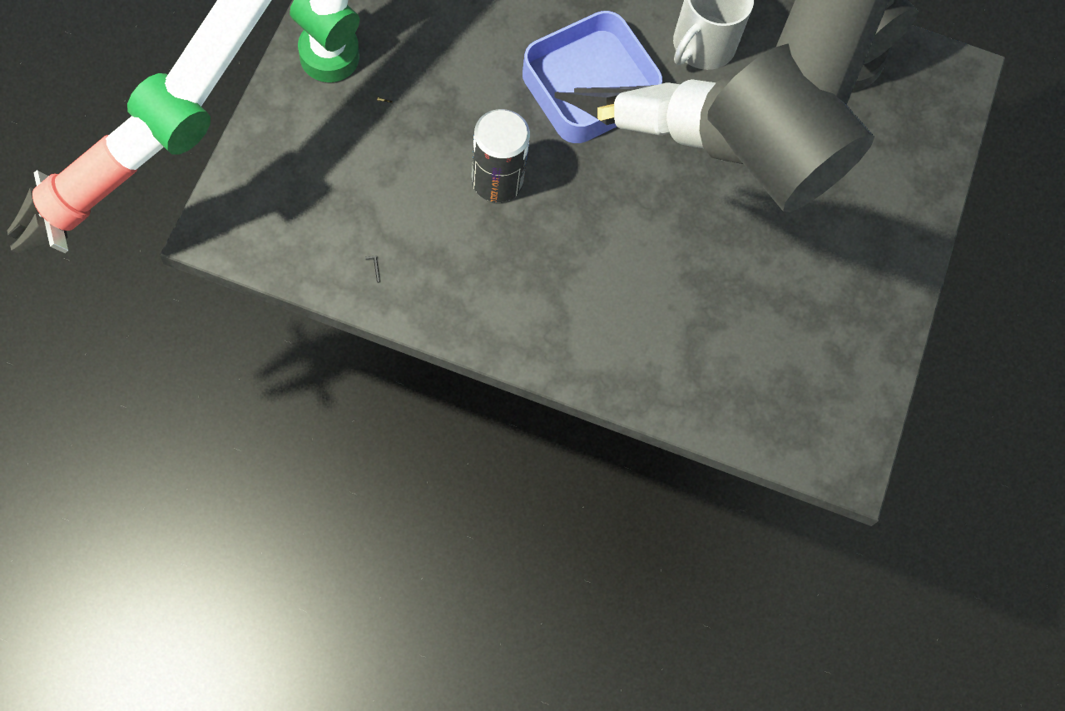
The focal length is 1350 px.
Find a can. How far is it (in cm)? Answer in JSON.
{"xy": [499, 155], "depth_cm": 157.6}
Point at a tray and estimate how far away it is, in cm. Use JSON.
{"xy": [585, 63], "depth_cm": 176.6}
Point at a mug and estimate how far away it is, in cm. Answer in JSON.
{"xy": [709, 37], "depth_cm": 171.2}
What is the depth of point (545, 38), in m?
1.729
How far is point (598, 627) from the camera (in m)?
2.126
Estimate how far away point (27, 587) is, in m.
2.082
